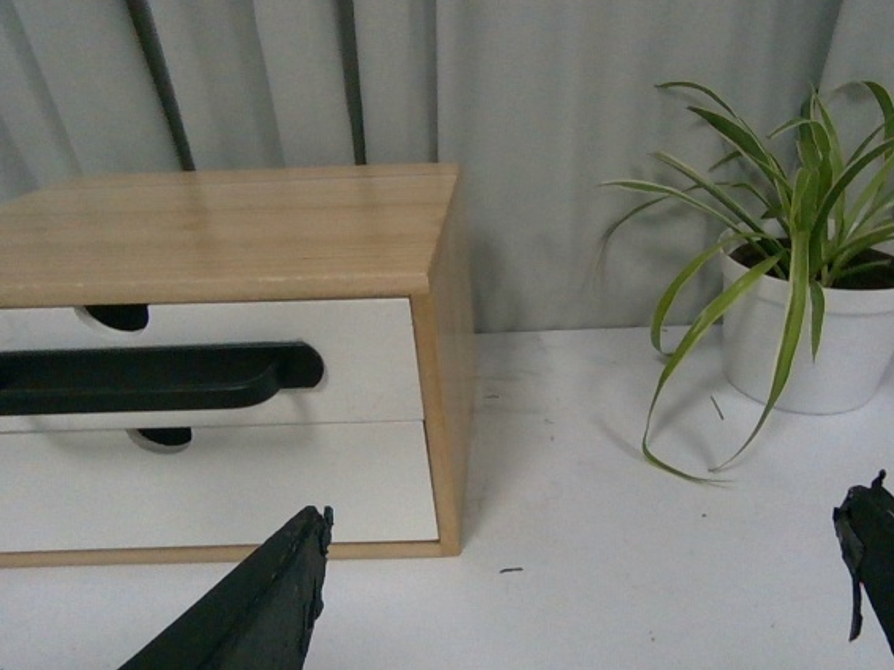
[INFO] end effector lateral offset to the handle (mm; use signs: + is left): 171
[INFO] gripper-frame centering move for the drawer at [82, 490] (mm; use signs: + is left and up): [284, -202]
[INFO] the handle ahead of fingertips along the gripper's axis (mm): 210
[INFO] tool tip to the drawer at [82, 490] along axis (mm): 234
